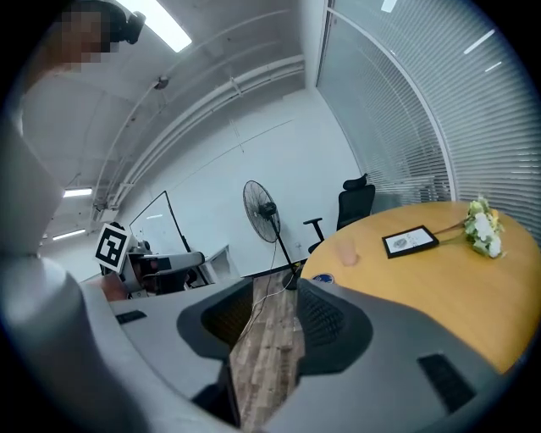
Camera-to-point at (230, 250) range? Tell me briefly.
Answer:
Around 2.06 meters.
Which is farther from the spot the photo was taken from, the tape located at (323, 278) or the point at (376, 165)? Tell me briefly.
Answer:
The point at (376, 165), by depth.
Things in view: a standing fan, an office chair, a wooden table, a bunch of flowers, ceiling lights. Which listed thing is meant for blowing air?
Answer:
Fan
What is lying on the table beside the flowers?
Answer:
It is a black picture frame holding a white sheet.
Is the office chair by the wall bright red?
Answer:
No, it's black.
